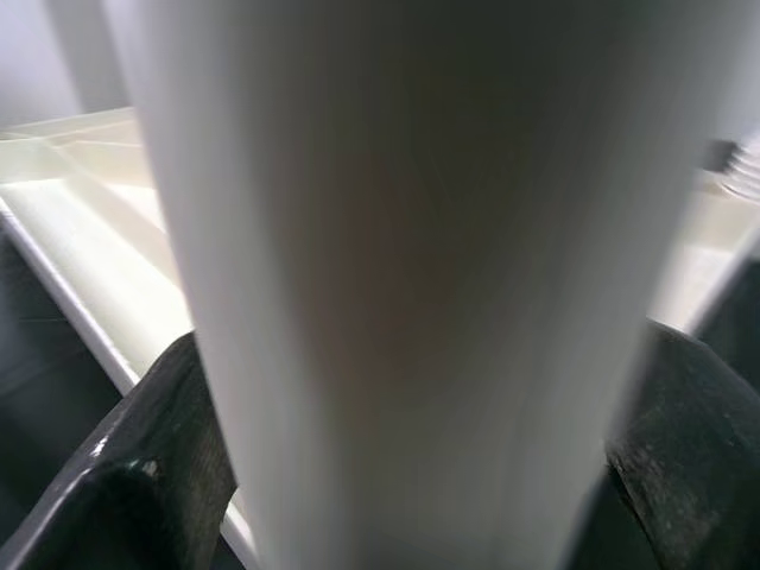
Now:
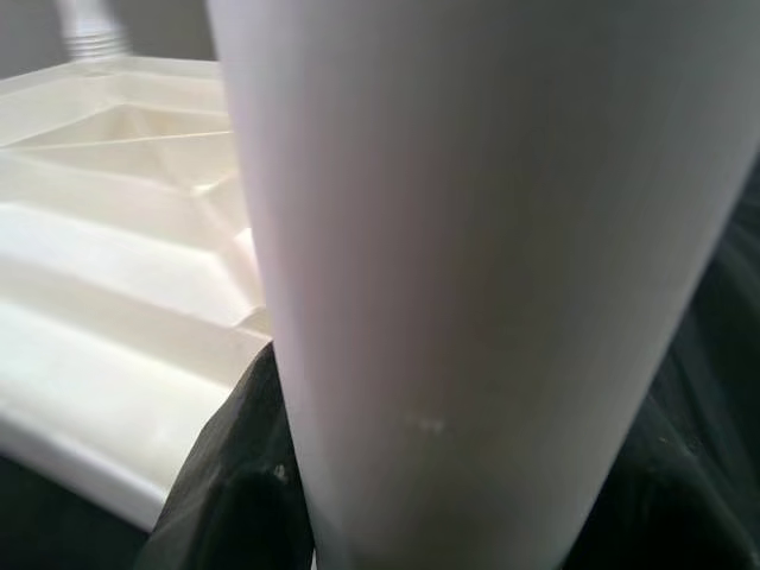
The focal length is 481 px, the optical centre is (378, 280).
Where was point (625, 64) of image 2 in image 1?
out of view
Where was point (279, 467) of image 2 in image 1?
on the gripper
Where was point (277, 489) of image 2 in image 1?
on the gripper
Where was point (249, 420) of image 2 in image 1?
on the gripper
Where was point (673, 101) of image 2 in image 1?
out of view
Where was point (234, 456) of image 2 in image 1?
on the gripper
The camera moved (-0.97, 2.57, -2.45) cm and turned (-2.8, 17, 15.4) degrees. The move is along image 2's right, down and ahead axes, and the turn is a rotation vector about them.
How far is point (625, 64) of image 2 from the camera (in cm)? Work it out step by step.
Match in image 1: out of view, so can't triangulate
Depth ~ 3.7 cm
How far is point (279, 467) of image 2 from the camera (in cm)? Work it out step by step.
Match in image 1: it moves with the camera, so can't triangulate
Depth ~ 5.8 cm
